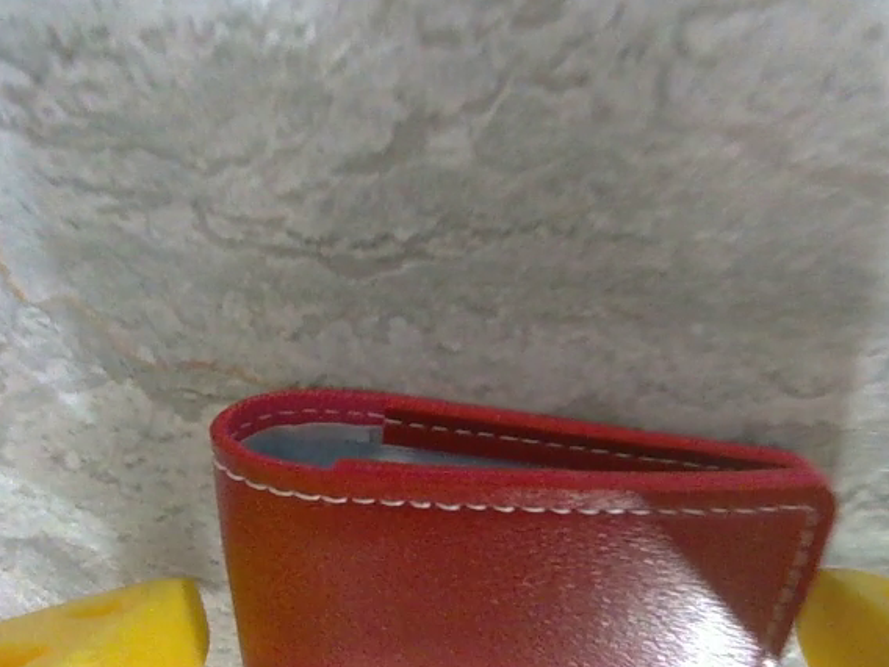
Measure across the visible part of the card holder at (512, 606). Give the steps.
Real size ≈ 7.4 cm
Opposite edges: (227, 568), (816, 568)
Size in the image = 816 - 227 = 589 px
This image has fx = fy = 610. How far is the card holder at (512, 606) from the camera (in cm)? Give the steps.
Distance = focal length × real size / size in the image = 610 × 7.4 / 589 = 7.7 cm
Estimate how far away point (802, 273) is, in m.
0.072
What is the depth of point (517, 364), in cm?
7.9
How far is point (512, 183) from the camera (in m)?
0.070
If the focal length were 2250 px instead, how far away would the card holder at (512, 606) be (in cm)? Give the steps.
Distance = focal length × real size / size in the image = 2250 × 7.4 / 589 = 28.3 cm
